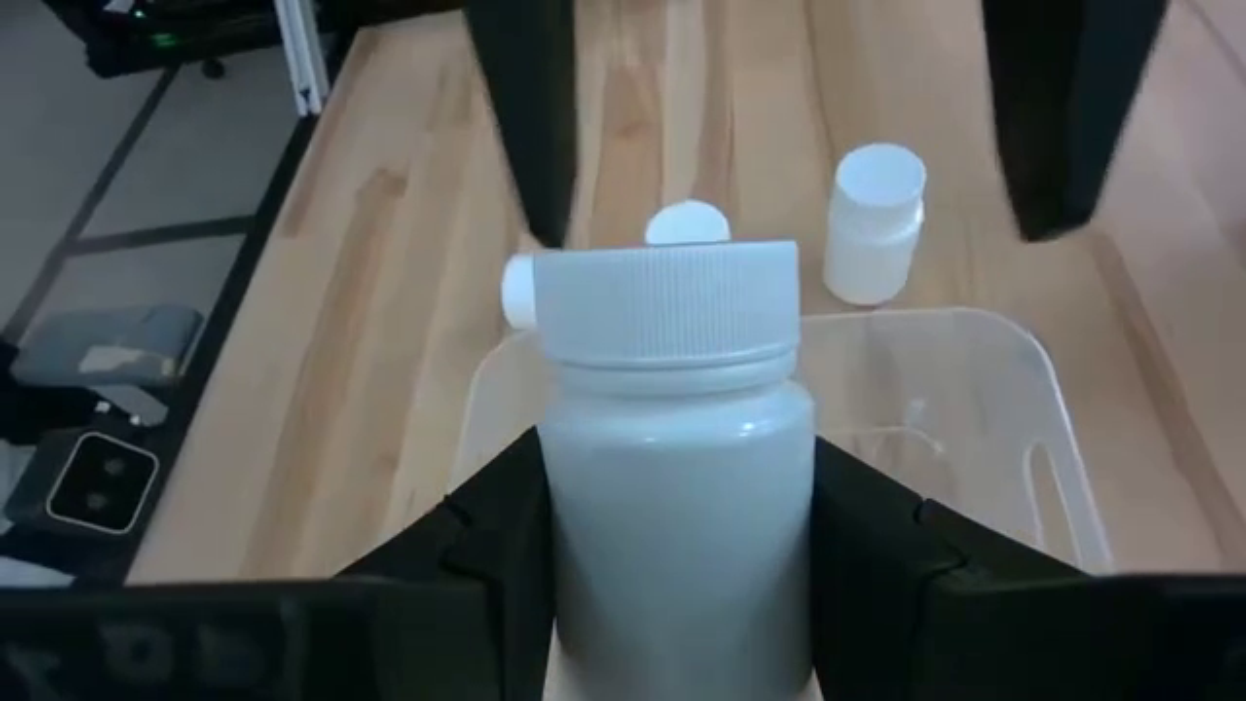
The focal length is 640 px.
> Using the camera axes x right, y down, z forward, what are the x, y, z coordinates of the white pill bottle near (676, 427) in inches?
0.3, 0.4, 2.8
